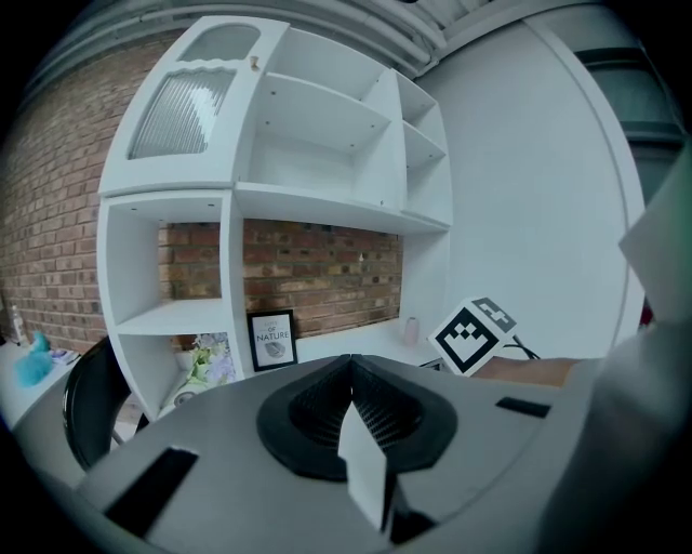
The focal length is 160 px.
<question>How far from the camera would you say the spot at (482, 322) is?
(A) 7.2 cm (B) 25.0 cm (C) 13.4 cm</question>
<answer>(C)</answer>
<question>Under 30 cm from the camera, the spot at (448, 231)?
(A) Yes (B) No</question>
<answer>(B)</answer>
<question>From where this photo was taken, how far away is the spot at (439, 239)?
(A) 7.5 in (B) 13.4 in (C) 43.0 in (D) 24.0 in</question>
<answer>(D)</answer>
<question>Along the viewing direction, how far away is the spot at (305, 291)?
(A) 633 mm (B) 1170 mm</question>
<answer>(A)</answer>
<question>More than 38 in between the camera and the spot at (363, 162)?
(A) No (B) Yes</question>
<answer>(A)</answer>
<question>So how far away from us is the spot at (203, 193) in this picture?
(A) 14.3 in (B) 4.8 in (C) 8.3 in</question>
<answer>(C)</answer>
